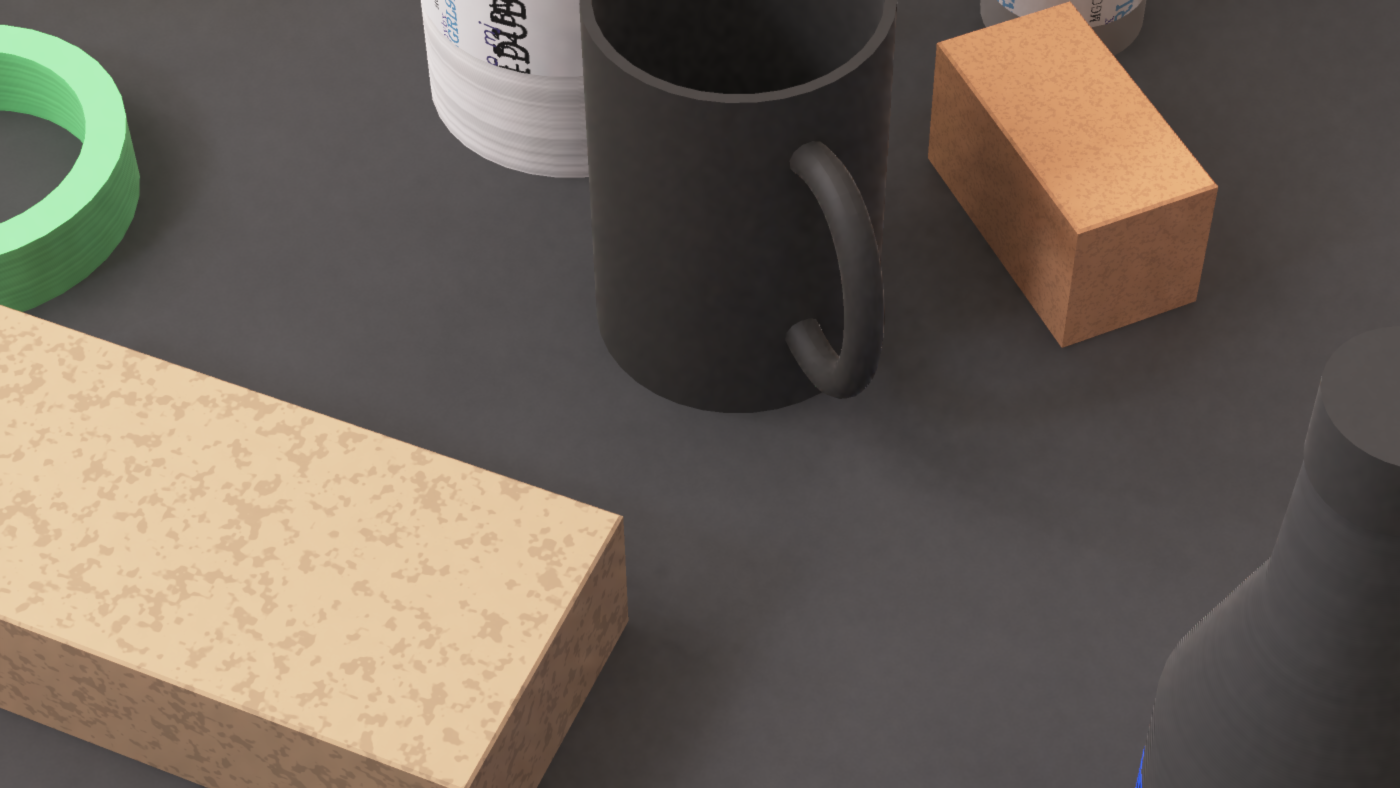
Prompt: What is the distance between the camera and the box at (x=1069, y=173), in centimetres? Answer in a sentence.
Response: Looking through the camera, the box at (x=1069, y=173) is about 72.0 centimetres away.

Prompt: the point at (x=1101, y=231) vs the point at (x=321, y=694), which is further away
Answer in a sentence.
Response: Checking the point at (x=1101, y=231) against the point at (x=321, y=694), the farther from the camera turns out to be the point at (x=1101, y=231).

Prompt: The mug at (x=739, y=194) — depth, in centimetres? Answer in a sentence.
Response: From the viewpoint of this photo, the mug at (x=739, y=194) is 66.4 centimetres away.

Prompt: Tell me the distance from the viewpoint to the point at (x=714, y=406). In centimetres, please. Answer in a sentence.
Response: The point at (x=714, y=406) has a depth from the camera of 72.6 centimetres.

Prompt: what depth is the point at (x=51, y=272) at
In centimetres, please. Answer in a sentence.
Response: The z-distance from the camera to the point at (x=51, y=272) is 75.0 centimetres.

Prompt: The point at (x=1119, y=343) — depth, in centimetres? Answer in a sentence.
Response: Seen from the camera, the point at (x=1119, y=343) lies at a depth of 74.3 centimetres.

Prompt: Depth estimate for the point at (x=1274, y=141), please. In centimetres, please. Answer in a sentence.
Response: In camera coordinates, the point at (x=1274, y=141) has a depth of 79.4 centimetres.

